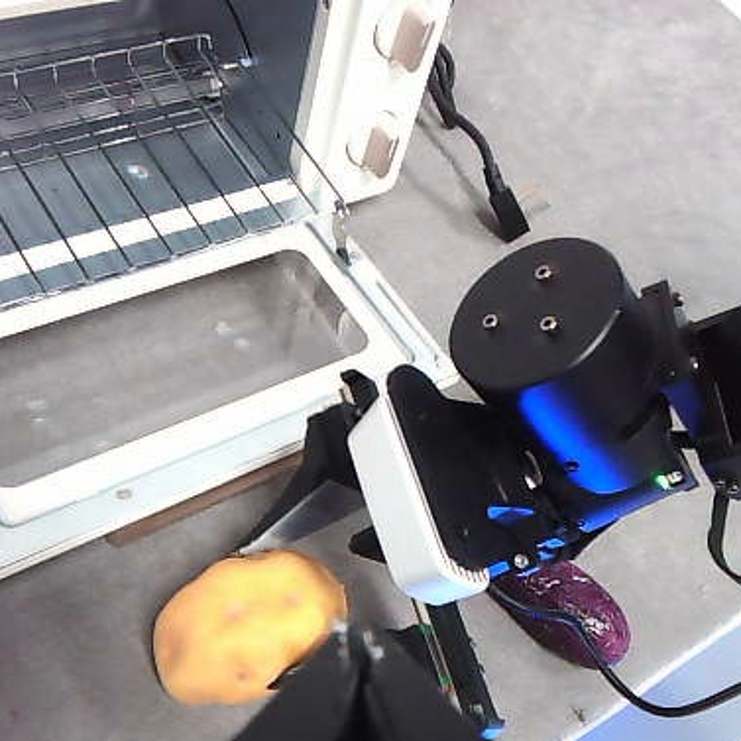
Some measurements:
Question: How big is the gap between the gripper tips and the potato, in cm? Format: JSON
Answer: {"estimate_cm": 29.1}

